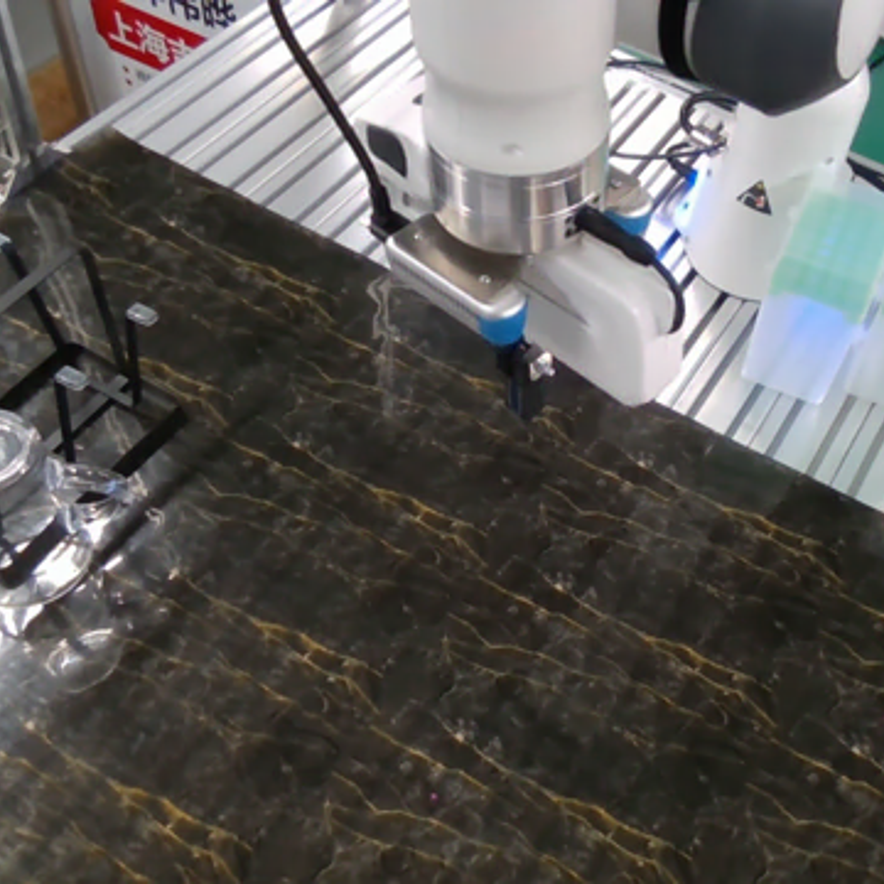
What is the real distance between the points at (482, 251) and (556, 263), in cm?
4.0
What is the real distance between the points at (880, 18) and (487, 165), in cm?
18.0
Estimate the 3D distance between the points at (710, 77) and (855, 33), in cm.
6.6
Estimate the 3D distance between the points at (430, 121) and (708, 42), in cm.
12.6
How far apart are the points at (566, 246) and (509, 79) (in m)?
0.11
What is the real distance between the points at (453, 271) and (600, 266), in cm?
10.9
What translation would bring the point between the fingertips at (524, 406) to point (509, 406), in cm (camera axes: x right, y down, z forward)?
-0.9, 0.0, -0.7
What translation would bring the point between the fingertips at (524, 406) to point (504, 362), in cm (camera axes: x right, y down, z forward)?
-0.9, -2.5, -3.7
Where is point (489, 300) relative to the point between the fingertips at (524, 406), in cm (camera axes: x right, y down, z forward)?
-1.4, -5.4, -8.7
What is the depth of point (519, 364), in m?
0.64
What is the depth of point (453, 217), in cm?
52.2
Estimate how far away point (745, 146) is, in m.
1.02
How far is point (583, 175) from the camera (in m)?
0.50
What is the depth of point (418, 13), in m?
0.45
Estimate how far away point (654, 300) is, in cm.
52.1
